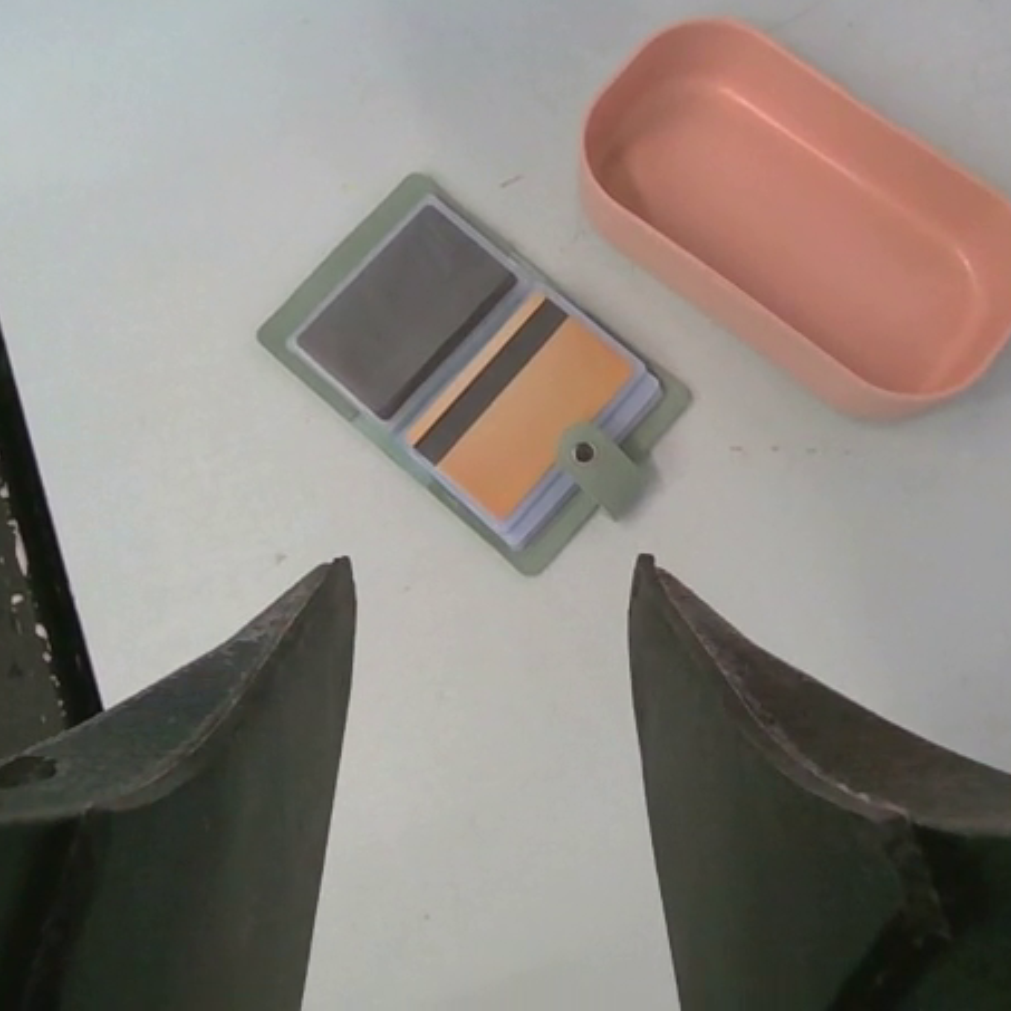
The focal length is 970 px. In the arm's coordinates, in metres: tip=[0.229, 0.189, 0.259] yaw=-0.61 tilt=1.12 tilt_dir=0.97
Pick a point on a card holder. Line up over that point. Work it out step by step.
Card holder: at (326, 320)
Where the gripper would land: (502, 654)
Error right in the image ≈ -0.076 m
Error up in the image ≈ 0.141 m
Image right, in the arm's axes = (cos(yaw), sin(yaw)) = (cos(-0.61), sin(-0.61)) = (0.820, -0.573)
Image up, in the arm's axes = (-sin(yaw), cos(yaw)) = (0.573, 0.820)
Move = error right × image right + error up × image up = -0.076 × (0.820, -0.573) + 0.141 × (0.573, 0.820) = (0.018, 0.159) m
Target = tip + move = (0.229, 0.189) + (0.018, 0.159) = (0.247, 0.348) m
Distance to move = √(0.018² + 0.159²) = 0.160 m
Lined up before the move (within 0.02 m)? 0.160 ≥ 0.02, so no
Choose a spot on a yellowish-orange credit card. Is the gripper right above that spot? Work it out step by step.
Yellowish-orange credit card: at (543, 436)
Where the gripper would land: (502, 654)
Error right in the image ≈ 0.017 m
Error up in the image ≈ 0.087 m
Image right, in the arm's axes = (cos(yaw), sin(yaw)) = (cos(-0.61), sin(-0.61)) = (0.820, -0.573)
Image up, in the arm's axes = (-sin(yaw), cos(yaw)) = (0.573, 0.820)
Move = error right × image right + error up × image up = 0.017 × (0.820, -0.573) + 0.087 × (0.573, 0.820) = (0.064, 0.062) m
Target = tip + move = (0.229, 0.189) + (0.064, 0.062) = (0.293, 0.251) m
Distance to move = √(0.064² + 0.062²) = 0.089 m
Lined up (within 0.02 m)? 0.089 ≥ 0.02, so no
